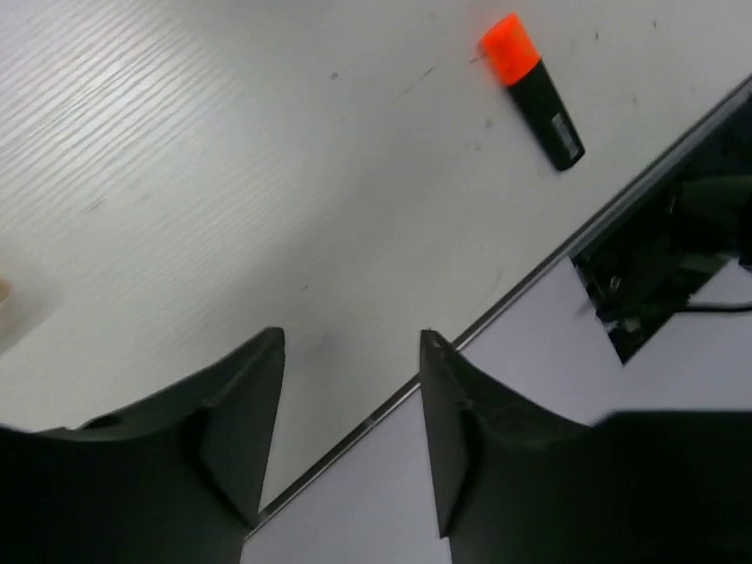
fingers to the orange-capped highlighter at (515,59) forward along the tool axis (cm):
20.2
fingers to the metal strip at (677,153) forward along the tool axis (cm):
22.4
lateral correction for the orange-capped highlighter at (515,59):
right
